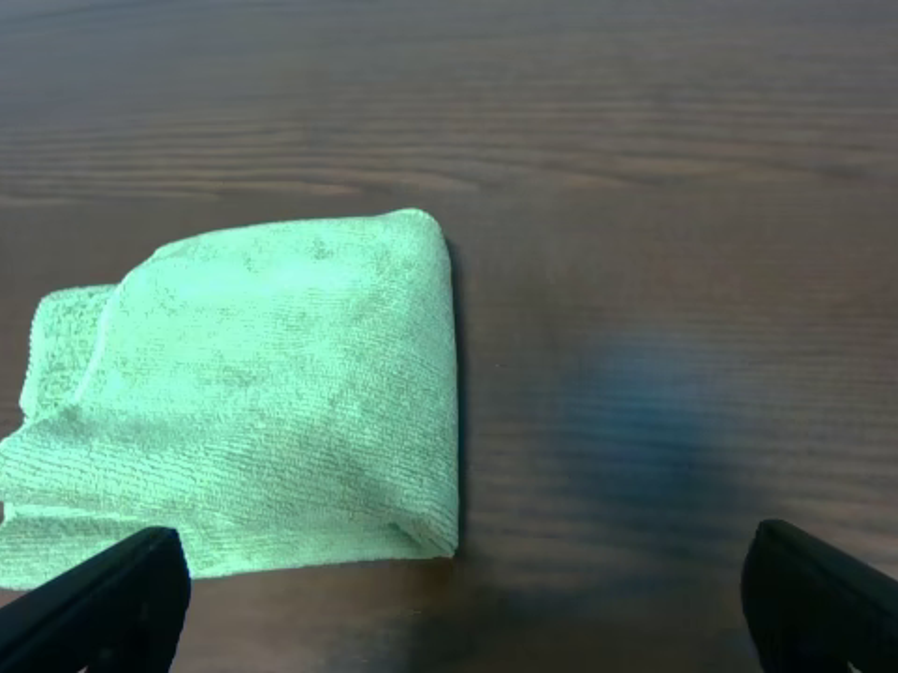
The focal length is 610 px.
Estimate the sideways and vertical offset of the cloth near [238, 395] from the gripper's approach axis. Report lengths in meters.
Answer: Shift 0.070m left and 0.031m down.
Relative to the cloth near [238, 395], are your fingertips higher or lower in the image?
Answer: The fingertips are lower in the image.
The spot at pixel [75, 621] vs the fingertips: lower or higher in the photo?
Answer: The spot at pixel [75, 621] is lower in the photo.
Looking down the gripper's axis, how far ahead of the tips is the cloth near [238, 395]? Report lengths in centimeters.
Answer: 9.8cm ahead.
